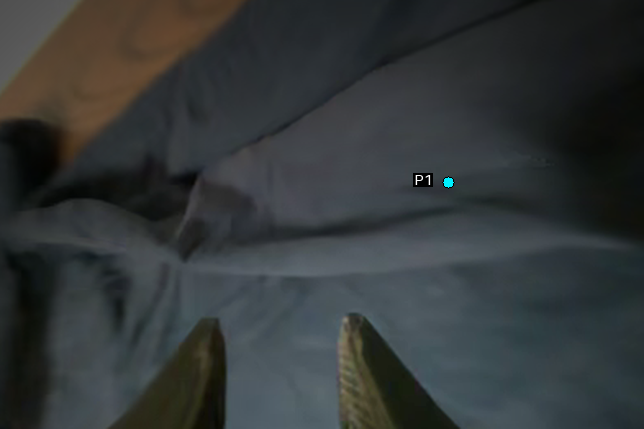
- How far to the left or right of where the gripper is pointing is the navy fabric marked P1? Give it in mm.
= right by 56
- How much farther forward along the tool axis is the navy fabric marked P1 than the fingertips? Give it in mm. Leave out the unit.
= 86
